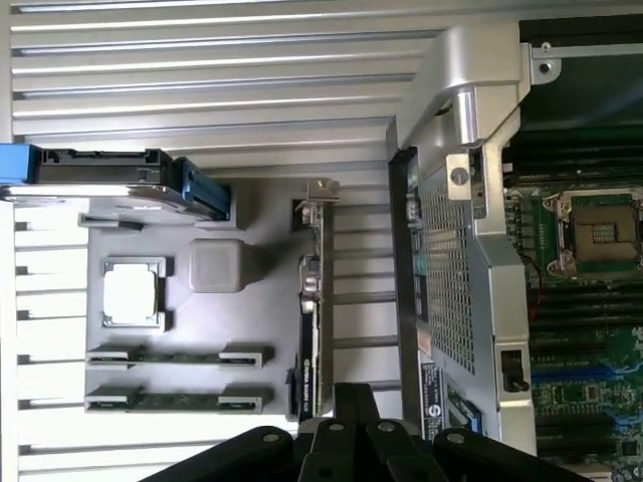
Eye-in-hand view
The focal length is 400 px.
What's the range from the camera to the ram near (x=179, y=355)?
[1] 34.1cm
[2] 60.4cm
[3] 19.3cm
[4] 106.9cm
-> 1
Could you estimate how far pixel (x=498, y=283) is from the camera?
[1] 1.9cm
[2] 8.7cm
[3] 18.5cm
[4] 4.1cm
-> 3
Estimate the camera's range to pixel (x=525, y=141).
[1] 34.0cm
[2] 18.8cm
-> 1
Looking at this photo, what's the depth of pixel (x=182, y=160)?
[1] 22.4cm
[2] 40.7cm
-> 1
